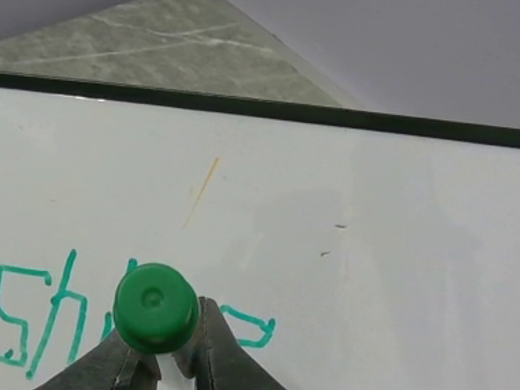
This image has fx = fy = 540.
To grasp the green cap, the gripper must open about 1.5cm.
